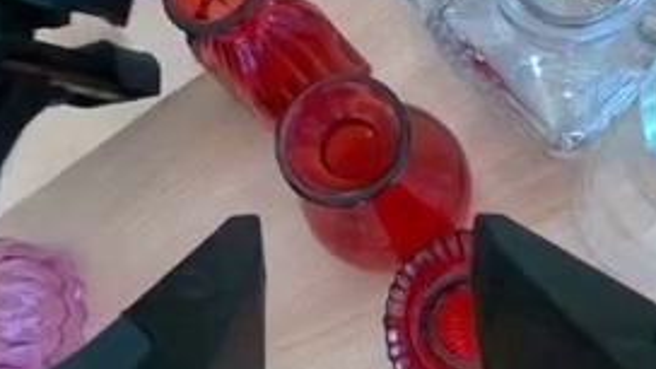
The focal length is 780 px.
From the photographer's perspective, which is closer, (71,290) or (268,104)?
(268,104)

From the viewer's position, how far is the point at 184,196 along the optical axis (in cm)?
37.1

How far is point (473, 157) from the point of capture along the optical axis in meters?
0.34

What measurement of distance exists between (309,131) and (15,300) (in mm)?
242

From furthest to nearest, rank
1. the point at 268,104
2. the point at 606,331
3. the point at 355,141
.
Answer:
the point at 268,104 > the point at 355,141 > the point at 606,331

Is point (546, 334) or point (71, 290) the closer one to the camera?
point (546, 334)

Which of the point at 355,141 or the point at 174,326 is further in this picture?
the point at 355,141

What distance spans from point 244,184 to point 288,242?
0.03 metres

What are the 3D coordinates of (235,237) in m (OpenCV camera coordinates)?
(-0.012, 0.007, 0.100)

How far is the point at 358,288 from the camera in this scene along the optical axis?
34.5cm

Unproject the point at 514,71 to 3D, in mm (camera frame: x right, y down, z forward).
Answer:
(56, -34, 238)

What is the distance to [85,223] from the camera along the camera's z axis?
0.38m

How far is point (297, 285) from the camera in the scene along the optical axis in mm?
351

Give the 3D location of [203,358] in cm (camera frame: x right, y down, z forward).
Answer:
(-1.1, 1.5, 7.1)

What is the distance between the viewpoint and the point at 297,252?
35.4 centimetres

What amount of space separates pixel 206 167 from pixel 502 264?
292 mm

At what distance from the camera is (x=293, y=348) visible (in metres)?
0.35

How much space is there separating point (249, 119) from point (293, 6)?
0.10m

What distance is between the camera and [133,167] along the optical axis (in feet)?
1.25

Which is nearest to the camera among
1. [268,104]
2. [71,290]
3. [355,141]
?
[355,141]

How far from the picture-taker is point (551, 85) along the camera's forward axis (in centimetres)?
23.1

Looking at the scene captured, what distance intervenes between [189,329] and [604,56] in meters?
0.18

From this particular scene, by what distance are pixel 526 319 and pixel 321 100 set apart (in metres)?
0.07
